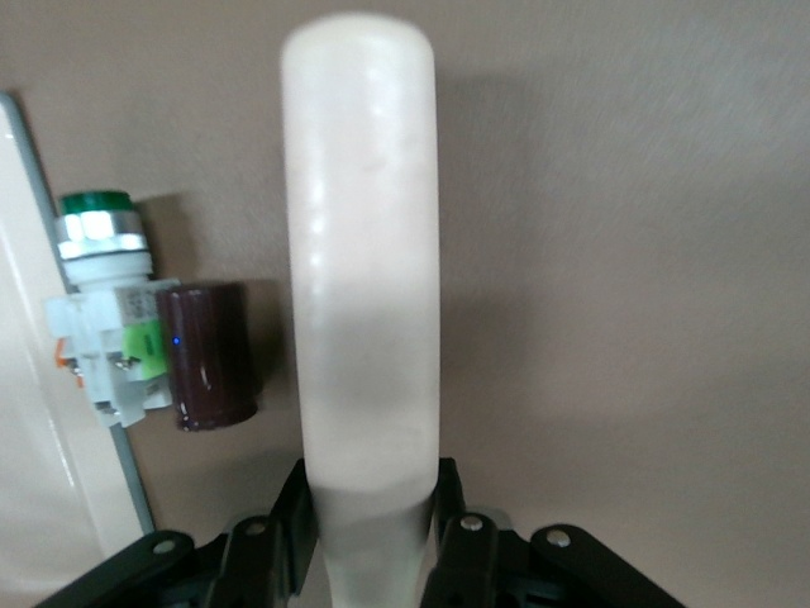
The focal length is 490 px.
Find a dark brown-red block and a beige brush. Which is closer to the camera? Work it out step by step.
Dark brown-red block: pixel (209, 355), depth ≈ 16.2 cm
Beige brush: pixel (360, 252), depth ≈ 11.6 cm
Compare the depths: 11.6 < 16.2
Answer: beige brush
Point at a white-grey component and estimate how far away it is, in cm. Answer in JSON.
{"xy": [109, 317], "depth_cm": 15.7}
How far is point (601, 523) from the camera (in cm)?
17.3
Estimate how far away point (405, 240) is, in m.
0.12
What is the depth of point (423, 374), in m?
0.13
